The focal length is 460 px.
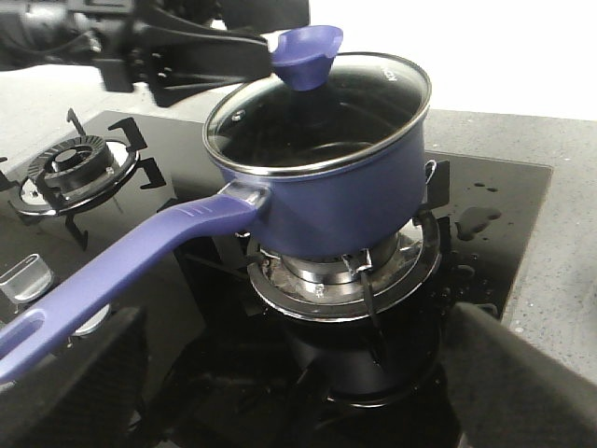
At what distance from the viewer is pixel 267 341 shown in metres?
0.37

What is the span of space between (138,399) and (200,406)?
0.27 m

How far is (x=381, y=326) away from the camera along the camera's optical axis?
14.17 inches

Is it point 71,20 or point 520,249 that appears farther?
point 520,249

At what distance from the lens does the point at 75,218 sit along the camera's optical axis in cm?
56.9

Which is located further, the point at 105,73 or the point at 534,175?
the point at 534,175

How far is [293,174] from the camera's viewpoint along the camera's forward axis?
279mm

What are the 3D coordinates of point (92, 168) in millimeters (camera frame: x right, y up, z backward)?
(-276, 61, -630)

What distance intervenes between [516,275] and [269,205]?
0.718 feet

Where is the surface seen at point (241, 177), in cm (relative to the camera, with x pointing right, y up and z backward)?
(-3.5, 2.3, -29.7)

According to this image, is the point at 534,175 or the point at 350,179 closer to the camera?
the point at 350,179

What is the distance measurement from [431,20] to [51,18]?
1.311 feet

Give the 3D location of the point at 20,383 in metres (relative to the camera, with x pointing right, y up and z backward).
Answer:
(-0.044, -0.027, -0.075)

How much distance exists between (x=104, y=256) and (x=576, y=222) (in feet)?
1.26

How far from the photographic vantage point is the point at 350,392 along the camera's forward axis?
1.063 feet

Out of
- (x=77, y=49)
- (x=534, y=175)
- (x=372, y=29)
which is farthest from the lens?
(x=372, y=29)

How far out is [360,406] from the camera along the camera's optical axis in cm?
31.5

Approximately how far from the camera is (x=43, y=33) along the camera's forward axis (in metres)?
0.30

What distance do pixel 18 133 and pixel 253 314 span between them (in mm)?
678

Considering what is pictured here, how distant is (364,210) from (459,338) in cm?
20.3

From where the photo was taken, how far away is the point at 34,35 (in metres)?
0.30

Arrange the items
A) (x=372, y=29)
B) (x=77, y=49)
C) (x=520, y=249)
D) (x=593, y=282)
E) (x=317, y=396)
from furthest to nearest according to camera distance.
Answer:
(x=372, y=29)
(x=520, y=249)
(x=593, y=282)
(x=317, y=396)
(x=77, y=49)

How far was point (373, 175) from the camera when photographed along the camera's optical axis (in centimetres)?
29.1
